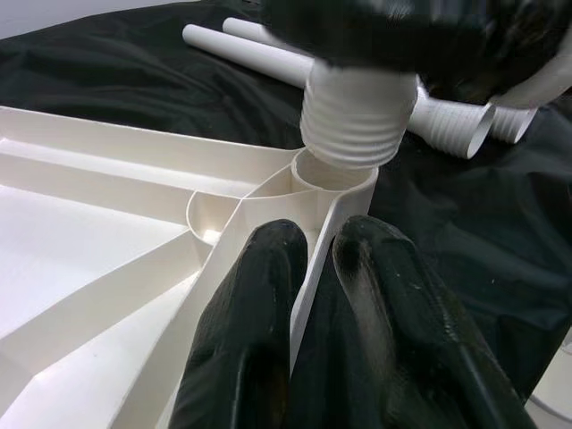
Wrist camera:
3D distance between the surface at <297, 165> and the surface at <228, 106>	179 millimetres
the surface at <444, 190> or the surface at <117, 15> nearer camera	The surface at <444, 190>
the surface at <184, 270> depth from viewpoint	205 millimetres
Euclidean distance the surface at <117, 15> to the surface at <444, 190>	476 millimetres
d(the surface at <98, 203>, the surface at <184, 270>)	104 millimetres
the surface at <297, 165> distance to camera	214 millimetres
